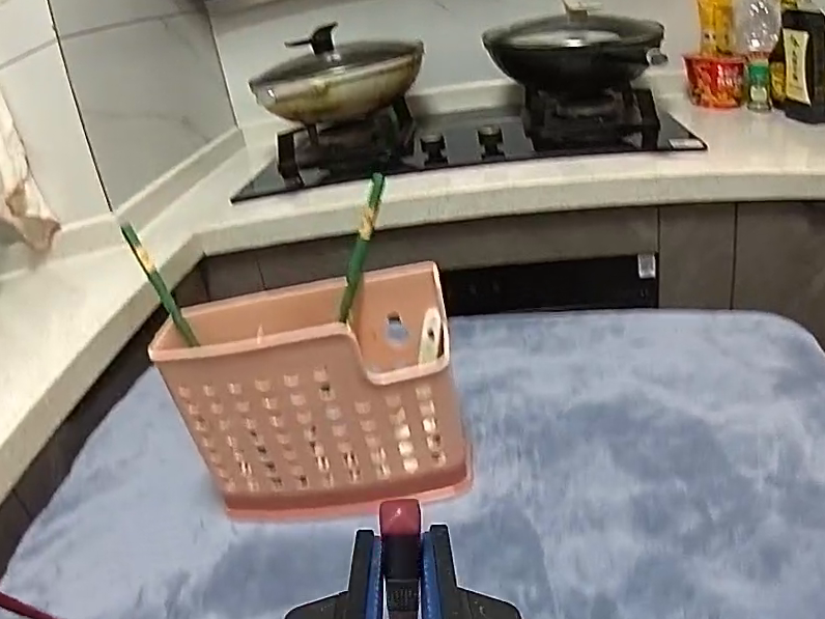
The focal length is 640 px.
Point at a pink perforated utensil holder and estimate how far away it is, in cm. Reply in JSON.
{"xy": [305, 413], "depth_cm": 40.4}
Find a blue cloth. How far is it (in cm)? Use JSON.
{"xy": [690, 507], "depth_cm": 37.4}
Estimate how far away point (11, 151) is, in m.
0.83
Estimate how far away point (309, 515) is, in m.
0.45
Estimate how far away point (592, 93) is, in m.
0.99
